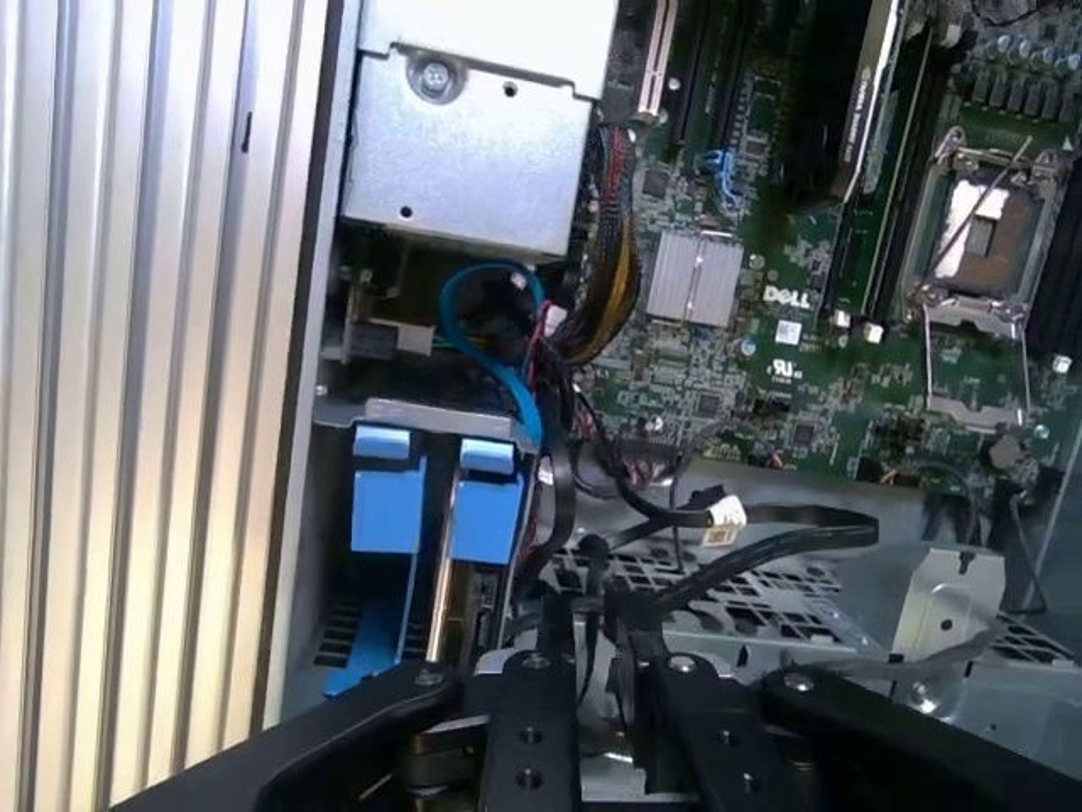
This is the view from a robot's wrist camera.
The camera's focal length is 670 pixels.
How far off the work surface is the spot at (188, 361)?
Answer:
It's 0.0 in up.
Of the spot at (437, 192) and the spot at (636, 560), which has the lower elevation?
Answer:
The spot at (636, 560) is lower.
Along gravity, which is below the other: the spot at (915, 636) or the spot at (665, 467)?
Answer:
The spot at (665, 467) is lower.
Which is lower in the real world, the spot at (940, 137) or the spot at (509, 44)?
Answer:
The spot at (940, 137) is lower.
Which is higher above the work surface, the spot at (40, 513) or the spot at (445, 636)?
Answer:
It's the spot at (445, 636).
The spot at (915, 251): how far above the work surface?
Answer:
It's 1.5 in up.
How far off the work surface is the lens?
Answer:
The camera is at 14.3 in.
